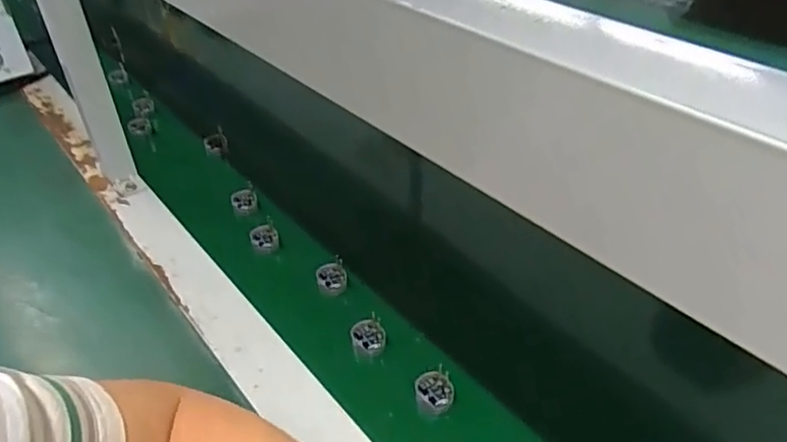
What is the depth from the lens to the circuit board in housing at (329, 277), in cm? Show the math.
Edge pixels: (331, 262), (331, 296)
True span across the line of sight ≈ 3.1 cm
Span in pixels = 296 - 262 = 34 px
Focal length ≈ 620 px
Distance from the camera = focal length · true span / span in pixels = 620 · 3.1 / 34 = 56.5 cm
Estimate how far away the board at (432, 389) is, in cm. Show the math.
Edge pixels: (425, 371), (443, 413)
True span across the line of sight ≈ 3.3 cm
Span in pixels = √((443 - 425)² + (413 - 371)²) = 46 px
Distance from the camera = focal length · true span / span in pixels = 620 · 3.3 / 46 = 44.5 cm
